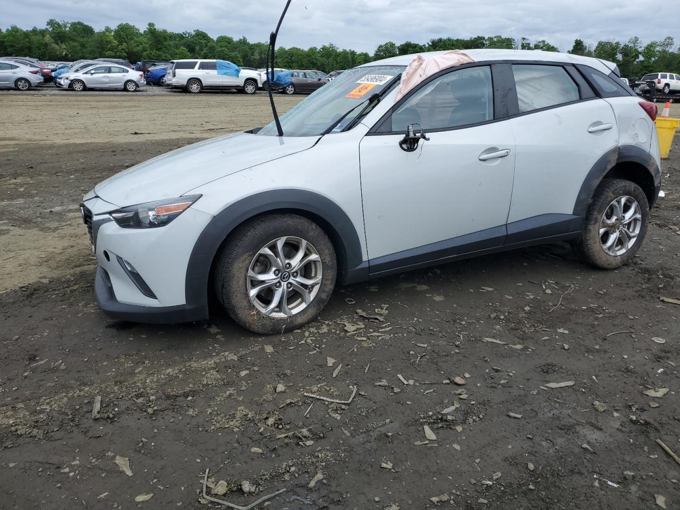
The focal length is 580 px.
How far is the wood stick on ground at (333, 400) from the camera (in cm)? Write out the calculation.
Edge pixels: (303, 395), (357, 388)
True span: about 28.5 cm
Apparent span = sqrt((357 - 303)^2 + (395 - 388)^2) = 54 px
Depth = focal length * true span / apparent span = 580 * 28.5 / 54 = 306.1 cm
